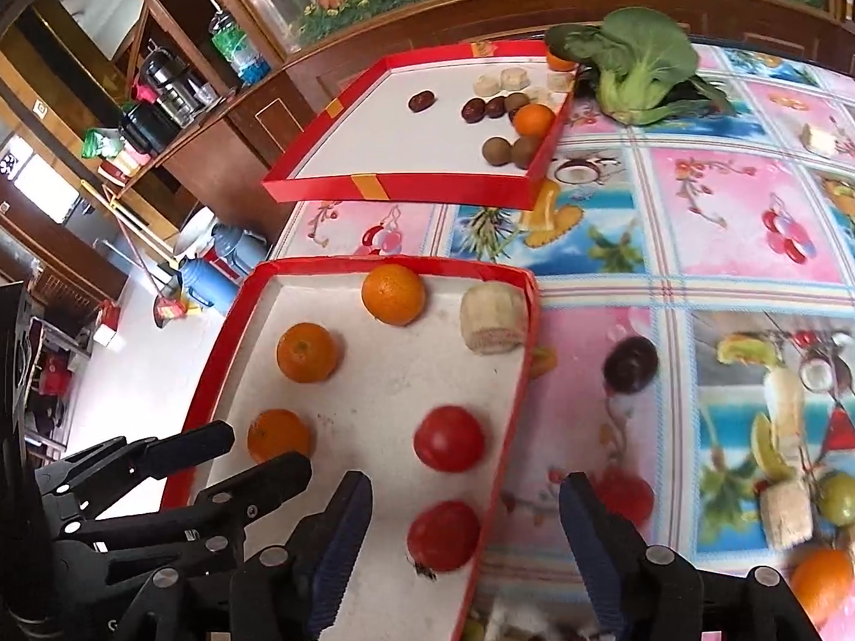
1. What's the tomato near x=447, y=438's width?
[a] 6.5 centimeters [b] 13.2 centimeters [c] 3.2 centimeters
c
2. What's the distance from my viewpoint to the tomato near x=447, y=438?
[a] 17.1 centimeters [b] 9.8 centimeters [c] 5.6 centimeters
a
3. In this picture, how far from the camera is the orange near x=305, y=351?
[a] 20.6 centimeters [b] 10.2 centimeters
a
